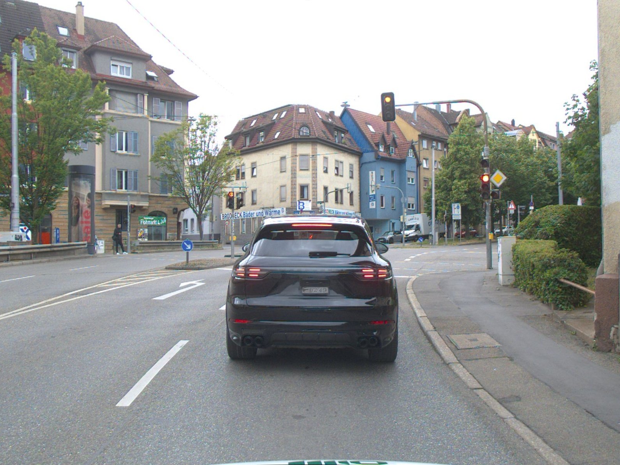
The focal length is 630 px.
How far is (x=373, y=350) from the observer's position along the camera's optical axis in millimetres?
6857

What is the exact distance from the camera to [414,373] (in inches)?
267

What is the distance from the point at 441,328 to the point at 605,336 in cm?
233

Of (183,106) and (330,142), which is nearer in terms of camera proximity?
(183,106)

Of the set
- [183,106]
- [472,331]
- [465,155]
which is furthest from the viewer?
[465,155]

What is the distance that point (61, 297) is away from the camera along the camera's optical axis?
13.3 meters

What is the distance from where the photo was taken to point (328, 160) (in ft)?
239

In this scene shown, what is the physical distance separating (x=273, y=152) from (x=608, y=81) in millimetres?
66346

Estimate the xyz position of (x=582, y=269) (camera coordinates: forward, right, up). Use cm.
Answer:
(995, 432, -56)

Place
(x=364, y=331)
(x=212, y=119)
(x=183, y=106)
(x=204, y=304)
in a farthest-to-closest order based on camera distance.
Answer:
(x=183, y=106)
(x=212, y=119)
(x=204, y=304)
(x=364, y=331)

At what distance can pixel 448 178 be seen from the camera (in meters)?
66.7

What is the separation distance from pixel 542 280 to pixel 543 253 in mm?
551

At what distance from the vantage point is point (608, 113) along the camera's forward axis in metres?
7.49

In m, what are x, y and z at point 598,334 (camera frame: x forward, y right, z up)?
(7.45, 3.43, -1.15)

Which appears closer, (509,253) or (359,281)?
(359,281)

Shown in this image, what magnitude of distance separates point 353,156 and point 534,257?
6856 centimetres

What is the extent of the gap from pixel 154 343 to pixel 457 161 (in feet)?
200

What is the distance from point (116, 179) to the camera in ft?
176

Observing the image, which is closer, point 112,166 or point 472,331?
point 472,331

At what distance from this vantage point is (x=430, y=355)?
759cm

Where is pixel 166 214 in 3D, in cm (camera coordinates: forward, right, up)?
(5764, -1323, 160)

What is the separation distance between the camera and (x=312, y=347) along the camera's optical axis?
6.75 meters

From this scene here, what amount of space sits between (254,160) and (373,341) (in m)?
70.5
